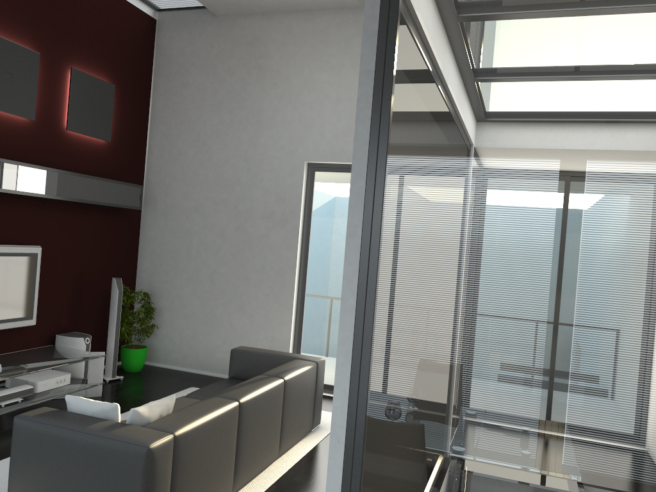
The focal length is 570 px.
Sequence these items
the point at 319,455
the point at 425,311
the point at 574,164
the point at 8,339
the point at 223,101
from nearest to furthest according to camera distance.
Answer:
the point at 574,164, the point at 425,311, the point at 319,455, the point at 8,339, the point at 223,101

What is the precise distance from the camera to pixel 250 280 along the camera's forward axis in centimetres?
693

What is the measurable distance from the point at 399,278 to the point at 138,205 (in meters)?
5.82

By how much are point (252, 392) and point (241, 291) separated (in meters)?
3.03

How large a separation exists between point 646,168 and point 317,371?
13.4 ft

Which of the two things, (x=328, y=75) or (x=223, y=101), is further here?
(x=223, y=101)

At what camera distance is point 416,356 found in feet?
5.60

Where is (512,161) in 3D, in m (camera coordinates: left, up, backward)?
(-0.53, 0.24, -1.63)

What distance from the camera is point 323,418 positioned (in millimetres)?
5690

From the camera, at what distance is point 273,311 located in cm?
682

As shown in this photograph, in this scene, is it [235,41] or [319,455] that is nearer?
[319,455]

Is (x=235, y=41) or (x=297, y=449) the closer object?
(x=297, y=449)

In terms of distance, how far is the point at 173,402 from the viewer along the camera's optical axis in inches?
137

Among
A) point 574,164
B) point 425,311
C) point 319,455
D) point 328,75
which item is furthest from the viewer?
point 328,75

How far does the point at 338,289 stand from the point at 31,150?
358cm

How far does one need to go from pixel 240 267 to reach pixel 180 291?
2.96 ft

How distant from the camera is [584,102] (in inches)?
61.8

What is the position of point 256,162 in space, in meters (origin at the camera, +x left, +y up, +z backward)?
(0.87, 1.02, -6.94)

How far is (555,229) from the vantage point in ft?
5.21

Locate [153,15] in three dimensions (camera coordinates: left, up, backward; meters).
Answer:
(2.27, 3.00, -7.39)

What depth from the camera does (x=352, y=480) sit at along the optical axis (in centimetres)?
176

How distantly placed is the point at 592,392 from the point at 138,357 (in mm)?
6194

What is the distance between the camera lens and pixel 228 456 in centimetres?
368
